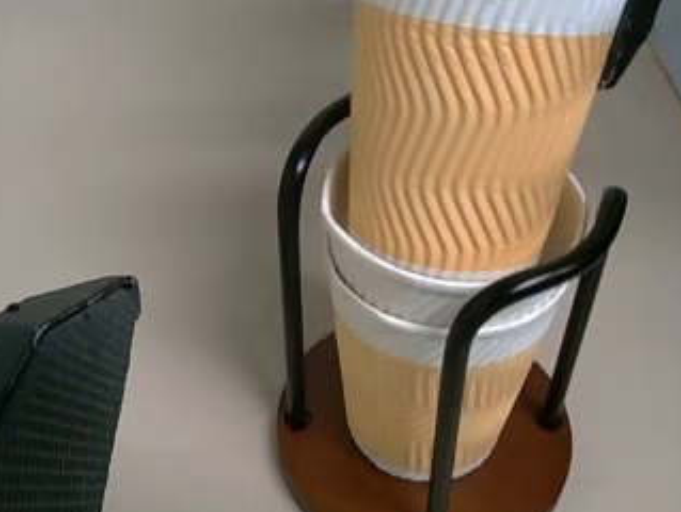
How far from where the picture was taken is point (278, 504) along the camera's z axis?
11.29 inches

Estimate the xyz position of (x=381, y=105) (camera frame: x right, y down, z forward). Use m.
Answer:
(0.009, -0.035, 0.198)

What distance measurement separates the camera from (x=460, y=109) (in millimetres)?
187

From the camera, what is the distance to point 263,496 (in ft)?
0.95

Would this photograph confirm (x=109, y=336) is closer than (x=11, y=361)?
No

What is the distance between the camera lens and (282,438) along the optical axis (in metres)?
0.29

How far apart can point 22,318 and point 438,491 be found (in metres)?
0.19

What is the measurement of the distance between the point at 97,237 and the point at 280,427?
134 millimetres

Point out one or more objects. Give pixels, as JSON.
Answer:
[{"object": "wire cup holder", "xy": [483, 506]}]

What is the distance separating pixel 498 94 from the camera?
183mm

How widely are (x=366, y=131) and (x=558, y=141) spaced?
0.05 meters

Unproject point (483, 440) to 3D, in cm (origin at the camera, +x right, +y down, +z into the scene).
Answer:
(4.5, 5.8, 26.6)

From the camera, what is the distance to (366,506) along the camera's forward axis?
0.27 m

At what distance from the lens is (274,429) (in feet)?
1.00

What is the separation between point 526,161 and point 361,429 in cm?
11.3

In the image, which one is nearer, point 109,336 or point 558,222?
point 109,336

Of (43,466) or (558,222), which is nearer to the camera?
(43,466)

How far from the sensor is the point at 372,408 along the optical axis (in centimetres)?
25.8
